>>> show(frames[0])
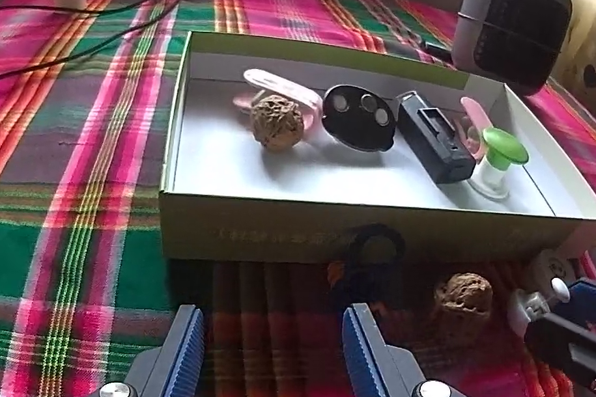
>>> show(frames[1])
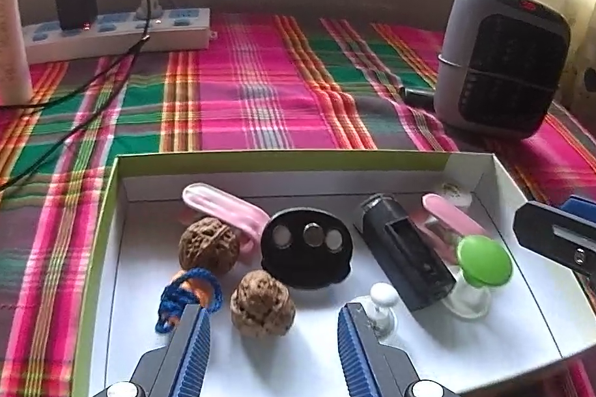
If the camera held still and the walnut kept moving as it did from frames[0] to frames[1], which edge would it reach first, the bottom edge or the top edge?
The bottom edge.

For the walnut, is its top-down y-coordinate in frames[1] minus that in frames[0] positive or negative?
Positive.

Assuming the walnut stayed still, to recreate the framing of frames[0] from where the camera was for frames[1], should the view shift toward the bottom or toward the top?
Toward the bottom.

